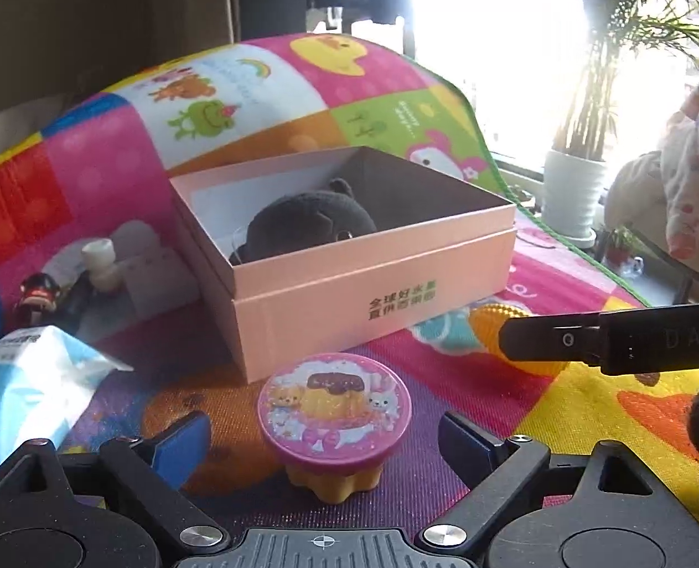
What's the depth to the surface at column 657, row 270?
A) 148.1 cm B) 300.4 cm

A

Ranking the surface at column 651, row 216 and the surface at column 213, row 202 by distance from the camera, which comes out farther?
A) the surface at column 213, row 202 B) the surface at column 651, row 216

B

In this picture, how far from the camera is the surface at column 429, row 159?
A) 27.8 cm B) 50.3 cm C) 15.4 cm

B

Check whether the surface at column 446, row 96 lies at a greater depth than the surface at column 499, row 97.
A) Yes B) No

B

What's the camera depth reading for the surface at column 3, row 125?
A) 141.6 cm B) 29.8 cm C) 13.7 cm D) 64.9 cm

D

